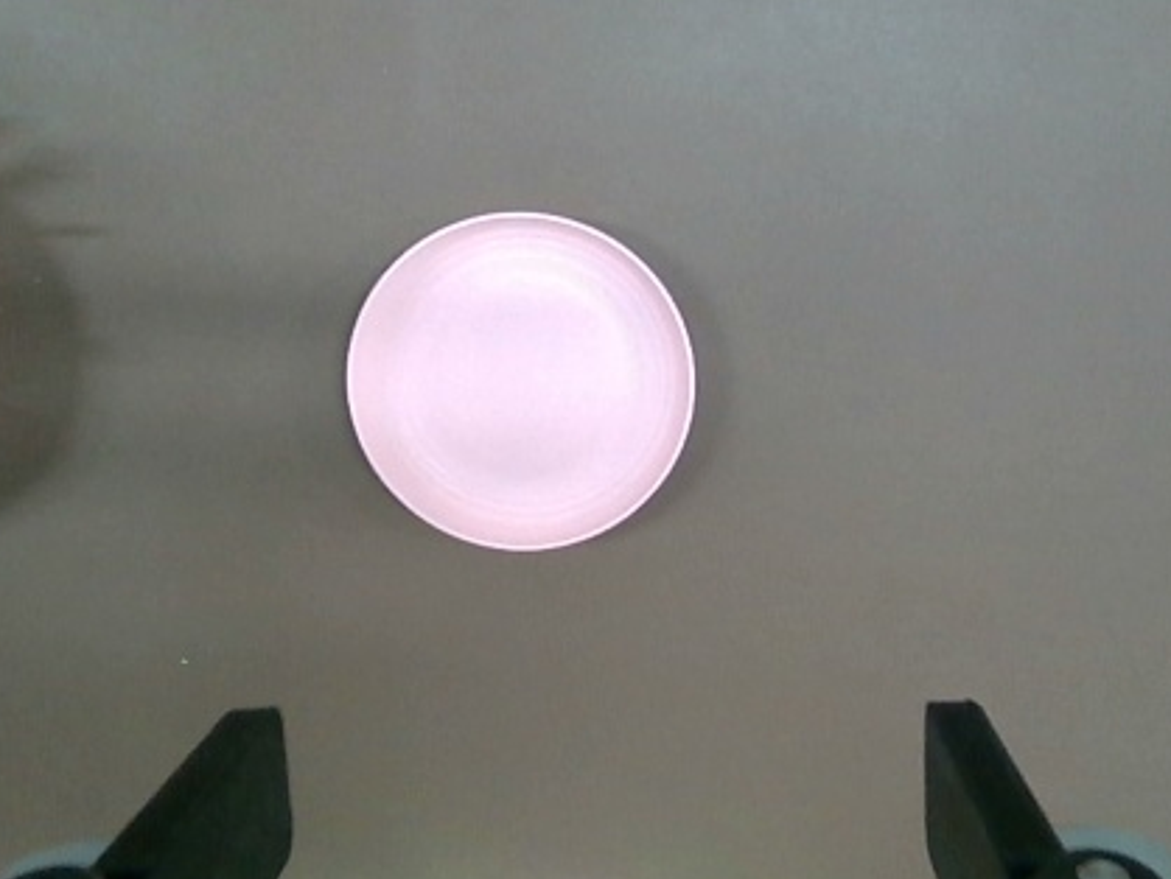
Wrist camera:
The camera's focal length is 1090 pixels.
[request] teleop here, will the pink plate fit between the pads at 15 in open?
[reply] Yep.
